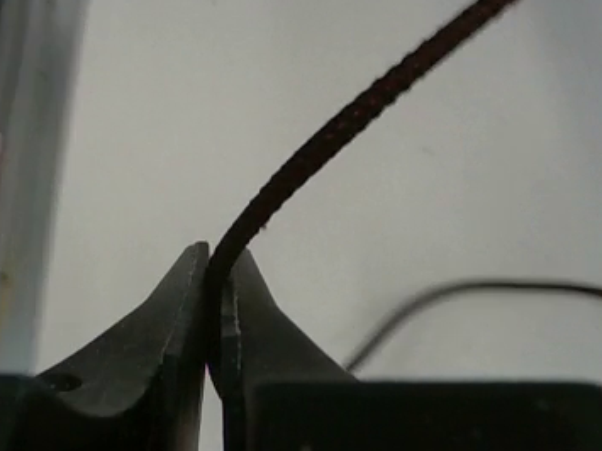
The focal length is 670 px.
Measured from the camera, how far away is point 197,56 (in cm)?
38.6

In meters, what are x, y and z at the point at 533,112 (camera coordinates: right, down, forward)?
(0.125, -0.061, 0.366)

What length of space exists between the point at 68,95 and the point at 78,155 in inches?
1.64

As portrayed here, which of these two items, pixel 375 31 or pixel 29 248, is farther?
pixel 375 31

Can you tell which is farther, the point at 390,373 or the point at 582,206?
the point at 582,206

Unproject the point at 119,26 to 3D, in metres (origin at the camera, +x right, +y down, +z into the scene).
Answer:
(-0.112, -0.123, 0.396)

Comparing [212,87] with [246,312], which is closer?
[246,312]

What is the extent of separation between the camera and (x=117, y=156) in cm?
36.3

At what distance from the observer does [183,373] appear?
0.079 m

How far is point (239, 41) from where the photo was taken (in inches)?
15.32

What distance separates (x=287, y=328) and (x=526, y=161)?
11.37 inches

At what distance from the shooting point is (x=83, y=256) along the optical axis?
34.1 cm

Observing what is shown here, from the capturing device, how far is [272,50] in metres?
0.386

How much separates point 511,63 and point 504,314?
144 mm

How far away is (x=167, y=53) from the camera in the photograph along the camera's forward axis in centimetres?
38.8

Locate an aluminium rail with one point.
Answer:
[44,61]

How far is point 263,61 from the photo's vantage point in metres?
0.384

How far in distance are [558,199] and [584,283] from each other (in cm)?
4.5
